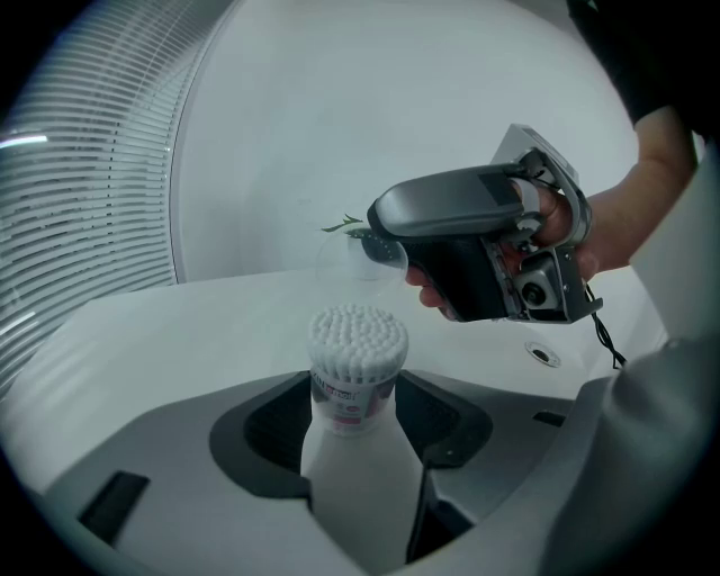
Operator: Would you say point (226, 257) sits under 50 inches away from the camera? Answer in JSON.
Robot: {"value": true}
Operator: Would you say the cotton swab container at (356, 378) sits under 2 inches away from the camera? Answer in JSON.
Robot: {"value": false}
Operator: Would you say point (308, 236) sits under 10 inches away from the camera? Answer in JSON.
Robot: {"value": false}
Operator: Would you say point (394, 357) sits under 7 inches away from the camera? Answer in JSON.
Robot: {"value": true}
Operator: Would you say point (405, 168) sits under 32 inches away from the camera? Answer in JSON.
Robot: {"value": true}
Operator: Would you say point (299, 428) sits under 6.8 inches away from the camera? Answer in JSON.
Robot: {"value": true}
